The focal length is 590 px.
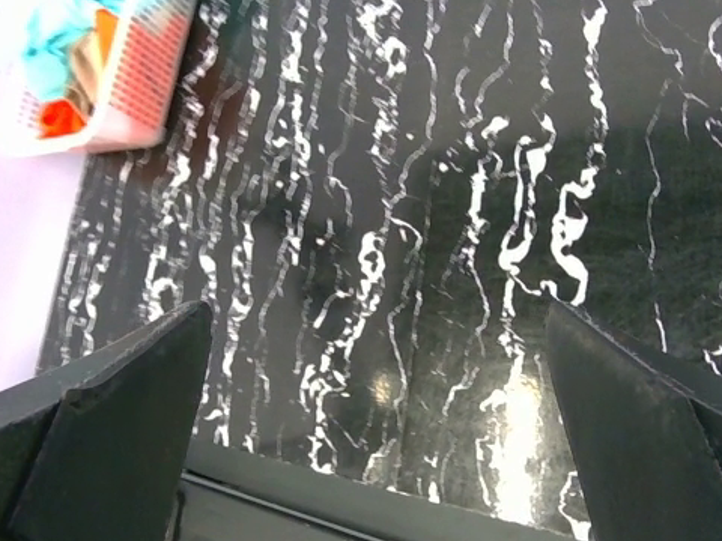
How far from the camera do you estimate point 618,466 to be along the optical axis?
0.346 ft

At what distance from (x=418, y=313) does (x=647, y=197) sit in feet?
0.614

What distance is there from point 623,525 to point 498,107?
402mm

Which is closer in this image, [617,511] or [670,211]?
[617,511]

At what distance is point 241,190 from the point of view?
2.069 feet

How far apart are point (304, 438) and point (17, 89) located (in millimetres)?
643

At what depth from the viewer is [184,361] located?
134 mm

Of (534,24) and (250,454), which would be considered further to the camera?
(250,454)

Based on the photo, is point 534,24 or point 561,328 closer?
point 561,328

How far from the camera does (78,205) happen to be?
2.755 ft

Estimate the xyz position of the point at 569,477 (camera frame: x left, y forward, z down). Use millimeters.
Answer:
(-133, 376, 132)

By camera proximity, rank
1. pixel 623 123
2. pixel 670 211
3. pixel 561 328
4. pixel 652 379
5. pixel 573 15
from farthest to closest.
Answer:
pixel 573 15
pixel 623 123
pixel 670 211
pixel 561 328
pixel 652 379

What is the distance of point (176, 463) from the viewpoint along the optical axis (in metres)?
0.130

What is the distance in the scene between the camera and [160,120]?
0.737 meters

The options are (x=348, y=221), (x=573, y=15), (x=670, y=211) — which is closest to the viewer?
(x=670, y=211)

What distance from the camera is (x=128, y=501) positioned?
10.6 cm

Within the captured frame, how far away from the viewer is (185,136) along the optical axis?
2.343 ft

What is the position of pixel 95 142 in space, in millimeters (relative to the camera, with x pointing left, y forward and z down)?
(322, 716, -156)

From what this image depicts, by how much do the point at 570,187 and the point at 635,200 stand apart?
0.150ft

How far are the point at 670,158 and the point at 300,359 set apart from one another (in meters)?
0.337

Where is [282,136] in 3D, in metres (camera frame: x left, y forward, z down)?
(0.082, 0.609, -0.140)

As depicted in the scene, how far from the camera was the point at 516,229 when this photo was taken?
431 mm

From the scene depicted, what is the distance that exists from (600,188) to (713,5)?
0.143 metres
